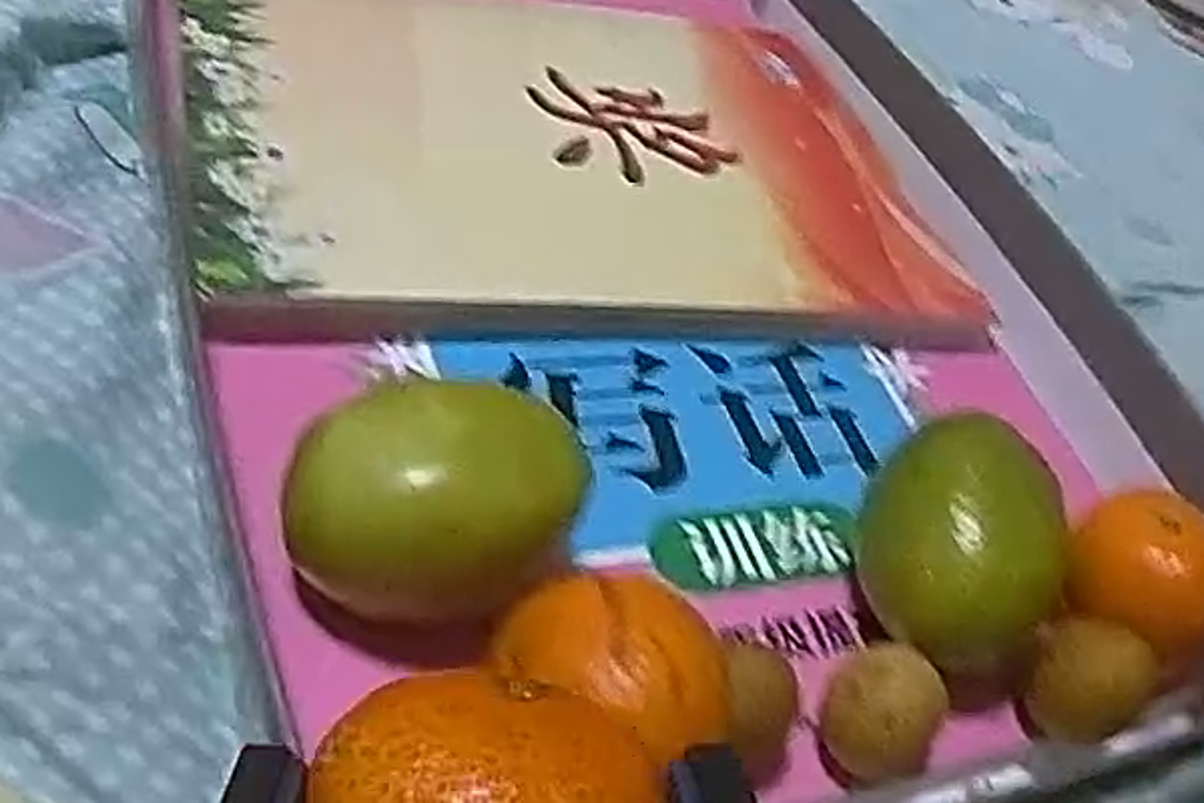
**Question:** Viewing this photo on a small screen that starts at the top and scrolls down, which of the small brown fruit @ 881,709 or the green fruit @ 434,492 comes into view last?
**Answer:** The small brown fruit

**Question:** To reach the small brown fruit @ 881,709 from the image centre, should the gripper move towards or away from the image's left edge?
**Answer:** Away from

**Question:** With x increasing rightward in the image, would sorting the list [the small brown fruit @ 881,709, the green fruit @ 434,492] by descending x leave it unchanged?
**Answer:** Yes

